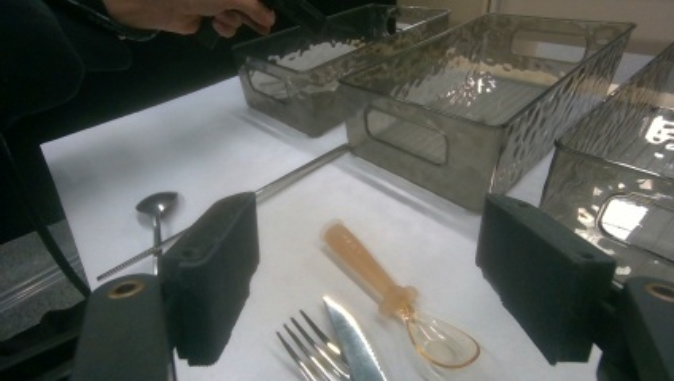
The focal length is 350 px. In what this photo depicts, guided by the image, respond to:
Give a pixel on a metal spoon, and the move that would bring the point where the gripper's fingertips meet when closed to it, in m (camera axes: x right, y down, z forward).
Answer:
[158,205], offset (-0.173, 0.007, 0.205)

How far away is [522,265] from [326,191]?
0.232m

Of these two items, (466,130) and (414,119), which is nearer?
(466,130)

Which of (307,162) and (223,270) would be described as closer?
(223,270)

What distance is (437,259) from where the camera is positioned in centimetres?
23.6

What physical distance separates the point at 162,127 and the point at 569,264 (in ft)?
1.570

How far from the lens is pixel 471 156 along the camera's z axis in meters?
0.237

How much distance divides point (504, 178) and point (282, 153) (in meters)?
0.218

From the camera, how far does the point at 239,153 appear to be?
1.246ft

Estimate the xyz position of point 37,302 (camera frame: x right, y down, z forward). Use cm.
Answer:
(-95.2, 35.6, 109.3)

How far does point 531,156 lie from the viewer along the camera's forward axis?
280 mm

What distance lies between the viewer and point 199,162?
37.3cm

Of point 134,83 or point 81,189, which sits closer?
point 81,189

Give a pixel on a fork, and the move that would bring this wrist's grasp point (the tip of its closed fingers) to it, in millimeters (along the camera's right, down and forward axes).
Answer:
(313,354), offset (-21, 85, 80)

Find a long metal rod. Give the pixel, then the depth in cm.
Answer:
(293, 178), 33.0 cm

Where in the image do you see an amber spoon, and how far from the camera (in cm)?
(374, 275), 22.0 cm

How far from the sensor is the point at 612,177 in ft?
0.576

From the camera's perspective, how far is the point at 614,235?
19.5cm

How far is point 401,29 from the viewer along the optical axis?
0.539 meters

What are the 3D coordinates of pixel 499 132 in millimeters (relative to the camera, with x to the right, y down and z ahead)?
(103, -37, 217)

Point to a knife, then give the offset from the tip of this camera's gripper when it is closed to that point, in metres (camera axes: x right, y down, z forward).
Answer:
[350,340], offset (-0.001, 0.077, 0.081)
